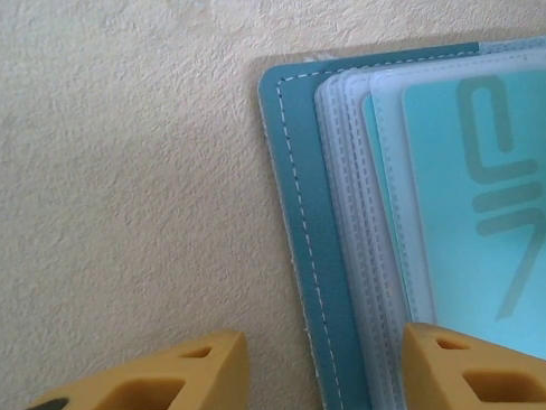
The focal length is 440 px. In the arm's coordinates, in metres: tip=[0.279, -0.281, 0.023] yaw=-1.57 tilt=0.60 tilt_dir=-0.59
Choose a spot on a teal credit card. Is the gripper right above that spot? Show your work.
Teal credit card: at (506, 160)
Where the gripper would land: (316, 341)
Gap right in the image ≈ 0.042 m
Gap up in the image ≈ 0.040 m
Image right, in the arm's axes = (cos(yaw), sin(yaw)) = (cos(-1.57), sin(-1.57)) = (0.001, -1.000)
Image up, in the arm's axes = (-sin(yaw), cos(yaw)) = (1.000, 0.001)
Move = gap right × image right + gap up × image up = 0.042 × (0.001, -1.000) + 0.040 × (1.000, 0.001) = (0.040, -0.042) m
Target = tip + move = (0.279, -0.281) + (0.040, -0.042) = (0.319, -0.323) m
Distance to move = √(0.040² + (-0.042)²) = 0.058 m
Lined up (within 0.02 m)? 0.058 ≥ 0.02, so no
